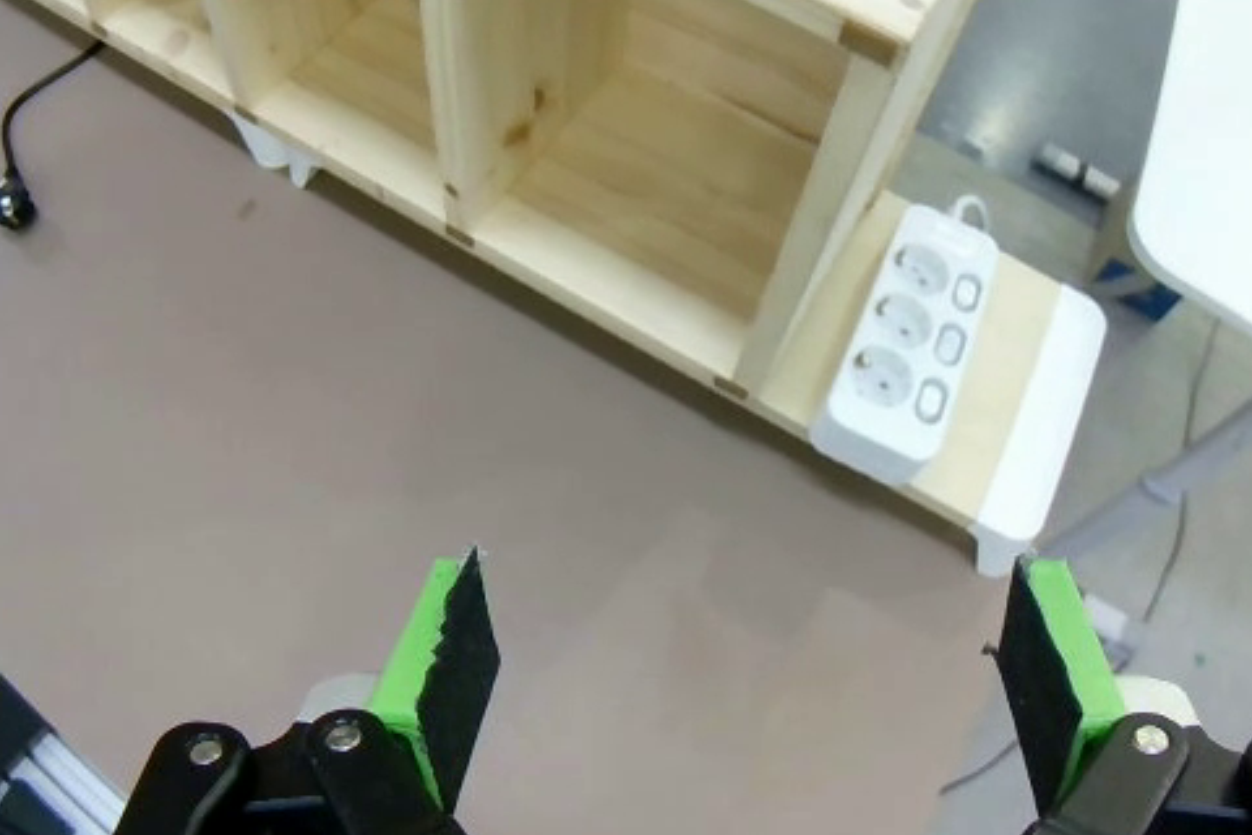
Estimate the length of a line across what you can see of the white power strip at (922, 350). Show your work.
Real size: about 7.0 cm
Opposite edges: (858, 323), (966, 369)
Apparent size = sqrt((966 - 858)^2 + (369 - 323)^2) = 117 px
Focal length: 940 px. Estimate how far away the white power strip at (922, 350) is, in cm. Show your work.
Distance from the camera = focal length * real size / apparent size = 940 * 7.0 / 117 = 56.2 cm
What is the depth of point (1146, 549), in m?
1.64
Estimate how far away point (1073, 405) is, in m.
0.59
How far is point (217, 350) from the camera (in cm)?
56.6
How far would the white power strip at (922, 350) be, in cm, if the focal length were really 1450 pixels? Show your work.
Distance from the camera = focal length * real size / apparent size = 1450 * 7.0 / 117 = 86.8 cm
